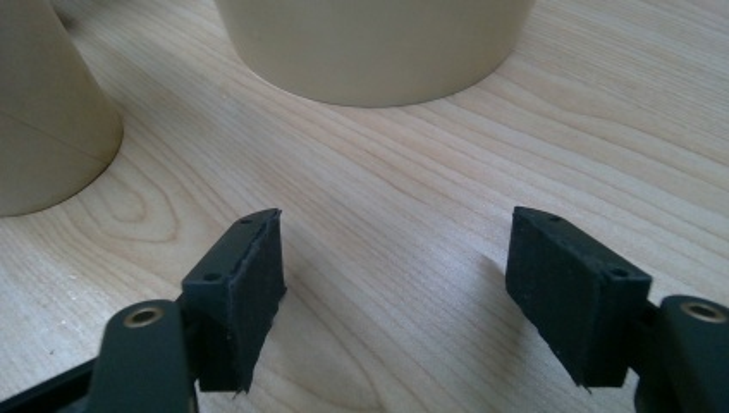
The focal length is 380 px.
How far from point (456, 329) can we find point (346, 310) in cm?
3.0

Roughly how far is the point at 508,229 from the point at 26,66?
0.453 feet

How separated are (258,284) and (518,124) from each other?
0.355 ft

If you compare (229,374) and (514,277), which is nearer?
(229,374)

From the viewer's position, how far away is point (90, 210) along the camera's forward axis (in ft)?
0.388

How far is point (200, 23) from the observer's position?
168 millimetres

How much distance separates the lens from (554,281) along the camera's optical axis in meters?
0.070

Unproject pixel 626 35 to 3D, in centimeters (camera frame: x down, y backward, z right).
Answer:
(-7.4, -16.1, 11.4)

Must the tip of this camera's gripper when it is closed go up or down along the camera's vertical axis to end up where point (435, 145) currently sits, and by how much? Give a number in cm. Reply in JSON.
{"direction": "up", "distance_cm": 2.8}

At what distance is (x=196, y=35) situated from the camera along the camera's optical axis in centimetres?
16.3

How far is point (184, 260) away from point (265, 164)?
1.57 inches

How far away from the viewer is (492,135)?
0.437 ft

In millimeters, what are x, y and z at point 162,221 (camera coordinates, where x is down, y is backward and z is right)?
(5, -116, -63)

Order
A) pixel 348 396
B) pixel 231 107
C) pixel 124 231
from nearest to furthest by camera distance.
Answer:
pixel 348 396 → pixel 124 231 → pixel 231 107

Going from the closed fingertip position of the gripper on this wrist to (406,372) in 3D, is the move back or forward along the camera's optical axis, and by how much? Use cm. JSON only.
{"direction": "back", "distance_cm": 1.8}

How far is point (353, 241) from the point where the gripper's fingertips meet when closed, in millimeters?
13

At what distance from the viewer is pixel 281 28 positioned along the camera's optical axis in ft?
0.394

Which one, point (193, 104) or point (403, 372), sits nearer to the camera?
point (403, 372)

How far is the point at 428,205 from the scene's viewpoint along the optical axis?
119 millimetres

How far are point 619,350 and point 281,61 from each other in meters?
0.126

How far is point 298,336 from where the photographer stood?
0.099 meters

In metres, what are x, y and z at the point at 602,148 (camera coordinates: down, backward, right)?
(-0.020, -0.130, 0.083)

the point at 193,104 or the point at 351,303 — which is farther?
the point at 193,104

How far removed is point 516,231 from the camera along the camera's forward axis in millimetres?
83

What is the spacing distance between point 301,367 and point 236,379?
0.033m

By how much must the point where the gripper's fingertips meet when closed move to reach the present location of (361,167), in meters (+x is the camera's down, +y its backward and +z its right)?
(-0.019, -0.014, -0.009)

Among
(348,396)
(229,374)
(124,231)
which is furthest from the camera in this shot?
(124,231)
